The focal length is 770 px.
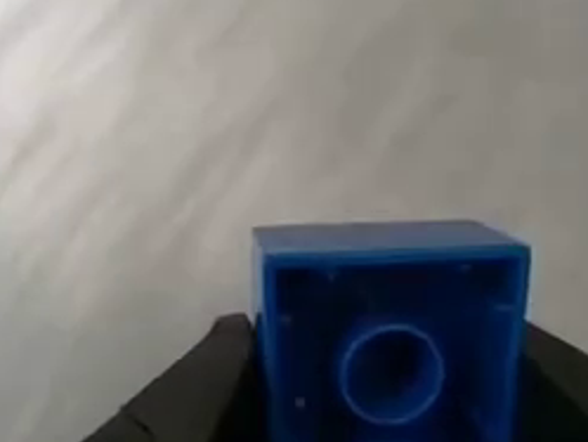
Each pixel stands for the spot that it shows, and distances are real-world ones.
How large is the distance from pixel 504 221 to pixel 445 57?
0.04 metres

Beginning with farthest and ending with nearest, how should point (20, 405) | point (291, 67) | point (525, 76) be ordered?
point (525, 76) → point (291, 67) → point (20, 405)

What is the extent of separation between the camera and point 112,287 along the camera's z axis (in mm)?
147

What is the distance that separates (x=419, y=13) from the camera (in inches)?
7.16

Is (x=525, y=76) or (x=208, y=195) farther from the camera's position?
(x=525, y=76)

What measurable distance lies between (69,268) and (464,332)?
0.274 feet

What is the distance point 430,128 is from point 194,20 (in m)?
0.06

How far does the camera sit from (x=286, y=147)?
0.540 feet

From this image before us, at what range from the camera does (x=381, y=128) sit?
17.4cm

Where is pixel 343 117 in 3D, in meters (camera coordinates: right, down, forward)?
(0.011, -0.023, 0.171)

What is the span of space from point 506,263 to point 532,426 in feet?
0.06

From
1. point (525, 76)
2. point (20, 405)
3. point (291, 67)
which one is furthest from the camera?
point (525, 76)

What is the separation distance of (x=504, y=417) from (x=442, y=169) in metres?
0.10

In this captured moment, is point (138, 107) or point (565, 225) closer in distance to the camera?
point (138, 107)

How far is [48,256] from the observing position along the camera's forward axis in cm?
14.3

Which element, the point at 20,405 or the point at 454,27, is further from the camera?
the point at 454,27

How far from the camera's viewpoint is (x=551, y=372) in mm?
84

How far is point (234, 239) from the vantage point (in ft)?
0.52

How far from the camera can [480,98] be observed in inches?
7.34

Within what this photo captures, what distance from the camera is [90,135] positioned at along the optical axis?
0.487ft

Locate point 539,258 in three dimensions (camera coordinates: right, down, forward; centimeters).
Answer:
(6.0, 0.9, 18.8)

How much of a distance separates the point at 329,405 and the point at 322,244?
0.02 metres

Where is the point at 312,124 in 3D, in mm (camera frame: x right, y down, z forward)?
(4, -21, 168)
